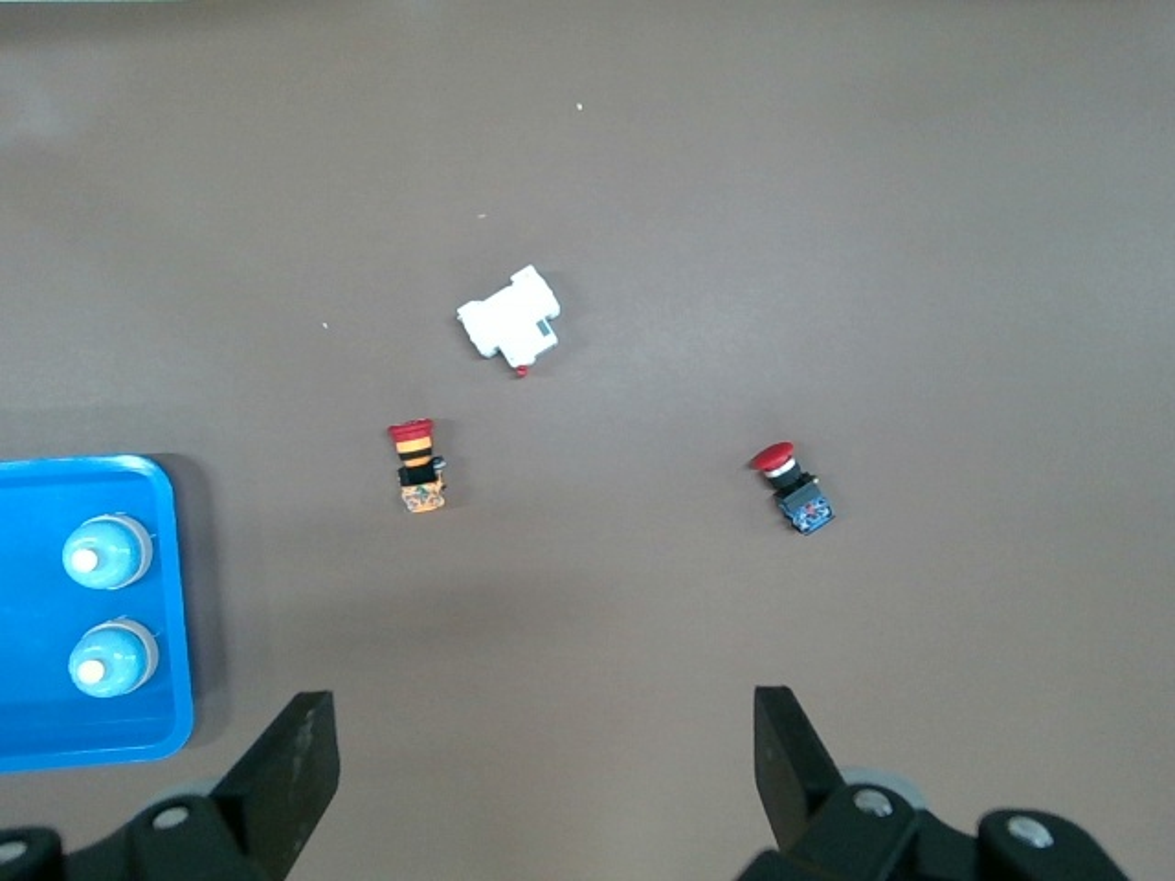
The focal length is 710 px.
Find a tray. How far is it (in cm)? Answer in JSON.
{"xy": [43, 615], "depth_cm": 62.1}
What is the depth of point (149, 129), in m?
0.605
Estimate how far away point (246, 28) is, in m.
0.603
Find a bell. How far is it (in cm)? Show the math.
Pixel: (105, 551)
Opposite edges: (108, 514), (108, 590)
Apparent size = 590 - 514 = 76 px
Actual size ≈ 6.3 cm
Distance = focal length × actual size / apparent size = 710 × 6.3 / 76 = 58.9 cm
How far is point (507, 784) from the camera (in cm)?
64.7
